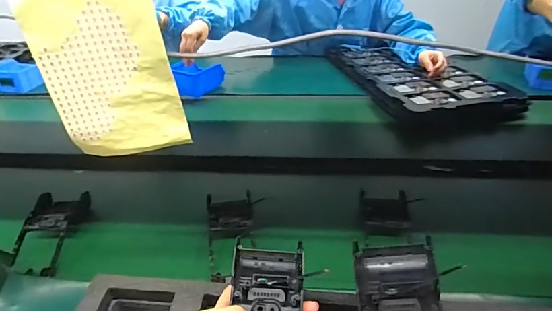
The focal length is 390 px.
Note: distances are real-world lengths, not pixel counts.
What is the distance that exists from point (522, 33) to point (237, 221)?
48.32 inches

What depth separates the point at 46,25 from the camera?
13.73 inches

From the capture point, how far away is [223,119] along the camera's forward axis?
99.9cm

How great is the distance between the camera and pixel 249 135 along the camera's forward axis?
1.020 m

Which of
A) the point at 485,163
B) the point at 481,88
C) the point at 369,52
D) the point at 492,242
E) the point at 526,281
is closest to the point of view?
the point at 526,281

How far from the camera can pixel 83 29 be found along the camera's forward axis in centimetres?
35.5

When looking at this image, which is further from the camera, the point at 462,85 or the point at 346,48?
the point at 346,48

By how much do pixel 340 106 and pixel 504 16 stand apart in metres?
0.803

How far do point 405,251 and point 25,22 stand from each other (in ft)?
1.388

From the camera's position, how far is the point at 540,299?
0.509 metres

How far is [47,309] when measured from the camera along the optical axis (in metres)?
0.523

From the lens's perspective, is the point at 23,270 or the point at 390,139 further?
the point at 390,139

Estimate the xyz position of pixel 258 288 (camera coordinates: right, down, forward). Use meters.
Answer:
(-0.018, 0.137, 0.401)

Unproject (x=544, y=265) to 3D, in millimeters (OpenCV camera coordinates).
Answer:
(378, 155, 548)

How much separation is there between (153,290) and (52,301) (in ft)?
0.595

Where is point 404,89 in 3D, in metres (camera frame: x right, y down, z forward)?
(0.337, -0.172, 1.017)

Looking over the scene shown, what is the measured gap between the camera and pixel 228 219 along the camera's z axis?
640 millimetres

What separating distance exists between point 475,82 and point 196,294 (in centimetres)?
95.9

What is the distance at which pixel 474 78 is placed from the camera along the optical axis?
1.101 metres

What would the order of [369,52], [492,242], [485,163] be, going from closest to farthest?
[492,242], [485,163], [369,52]

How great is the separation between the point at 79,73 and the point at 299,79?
1.054 m

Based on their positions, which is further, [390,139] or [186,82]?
[186,82]

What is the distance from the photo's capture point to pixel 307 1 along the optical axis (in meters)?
1.261
